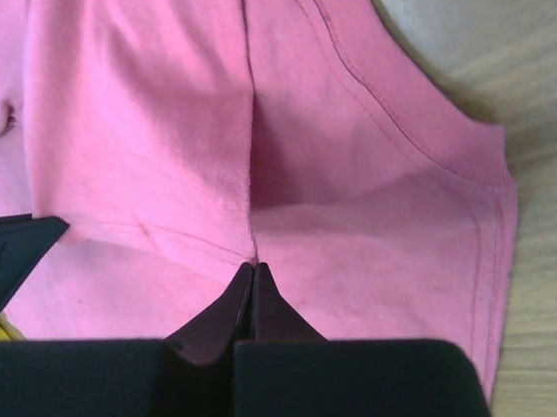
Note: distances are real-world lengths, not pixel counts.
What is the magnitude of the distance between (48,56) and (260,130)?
0.431 ft

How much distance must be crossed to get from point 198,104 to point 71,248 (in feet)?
0.729

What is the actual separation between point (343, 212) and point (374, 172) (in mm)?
25

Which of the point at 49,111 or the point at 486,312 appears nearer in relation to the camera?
the point at 486,312

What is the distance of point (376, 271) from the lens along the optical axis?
18.6 cm

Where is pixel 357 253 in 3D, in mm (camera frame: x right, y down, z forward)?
(37, 21, 186)

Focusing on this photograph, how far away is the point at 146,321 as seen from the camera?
0.329 meters

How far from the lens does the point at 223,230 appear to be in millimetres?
191

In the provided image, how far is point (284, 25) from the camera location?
0.154 meters

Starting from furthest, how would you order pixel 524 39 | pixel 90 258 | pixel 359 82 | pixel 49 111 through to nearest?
pixel 90 258 → pixel 49 111 → pixel 359 82 → pixel 524 39

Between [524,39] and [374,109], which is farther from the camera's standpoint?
[374,109]

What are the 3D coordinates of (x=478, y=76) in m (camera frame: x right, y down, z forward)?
(0.065, -0.043, 0.130)

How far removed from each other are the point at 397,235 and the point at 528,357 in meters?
0.076

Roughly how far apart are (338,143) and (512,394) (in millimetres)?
141

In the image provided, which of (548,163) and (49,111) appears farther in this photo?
(49,111)

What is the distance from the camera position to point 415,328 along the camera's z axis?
0.190 metres

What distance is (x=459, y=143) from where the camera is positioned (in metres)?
0.142

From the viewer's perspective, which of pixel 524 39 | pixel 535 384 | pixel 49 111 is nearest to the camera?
pixel 524 39

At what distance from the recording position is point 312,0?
0.145 m

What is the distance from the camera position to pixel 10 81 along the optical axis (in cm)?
26.2

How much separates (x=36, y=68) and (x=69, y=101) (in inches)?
0.90

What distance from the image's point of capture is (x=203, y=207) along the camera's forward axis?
19.4 centimetres

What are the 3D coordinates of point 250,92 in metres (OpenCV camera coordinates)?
(-0.013, -0.051, 0.175)
